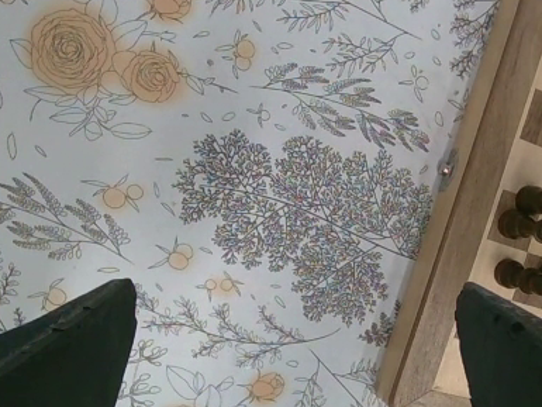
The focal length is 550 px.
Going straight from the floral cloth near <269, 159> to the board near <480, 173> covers 12 centimetres.
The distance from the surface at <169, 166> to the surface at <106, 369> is 18 centimetres.
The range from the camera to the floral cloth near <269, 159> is 31 centimetres.
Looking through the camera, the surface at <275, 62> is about 31 centimetres away.
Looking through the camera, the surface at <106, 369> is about 13 centimetres away.
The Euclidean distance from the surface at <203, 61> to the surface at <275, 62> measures 4 centimetres.
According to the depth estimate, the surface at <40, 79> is 28 centimetres from the camera.
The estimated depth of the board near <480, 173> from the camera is 31 centimetres.
